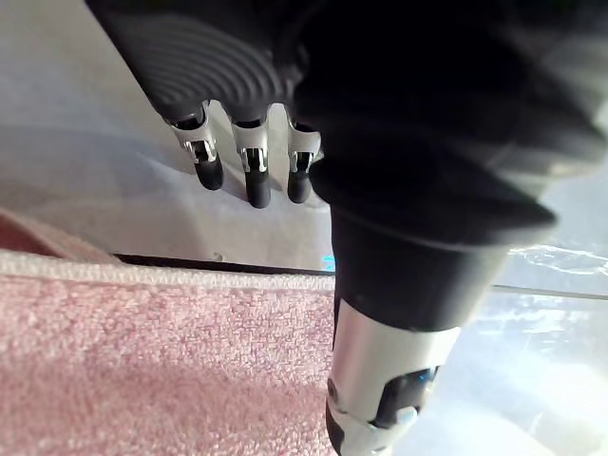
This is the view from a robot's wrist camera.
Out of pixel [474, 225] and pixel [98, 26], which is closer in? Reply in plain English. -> It's pixel [474, 225].
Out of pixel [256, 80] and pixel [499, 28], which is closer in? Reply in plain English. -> It's pixel [499, 28].
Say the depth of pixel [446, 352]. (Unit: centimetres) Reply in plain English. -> The depth is 6.5 cm.
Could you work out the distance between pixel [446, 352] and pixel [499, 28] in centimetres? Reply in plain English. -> Around 6.1 cm.
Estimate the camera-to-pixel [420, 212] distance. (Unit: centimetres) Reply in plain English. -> 4.9 cm or so.
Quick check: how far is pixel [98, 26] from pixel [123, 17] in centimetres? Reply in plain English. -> About 9.6 cm, straight-line.
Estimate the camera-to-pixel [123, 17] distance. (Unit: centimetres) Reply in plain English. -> Its depth is about 5.4 cm.
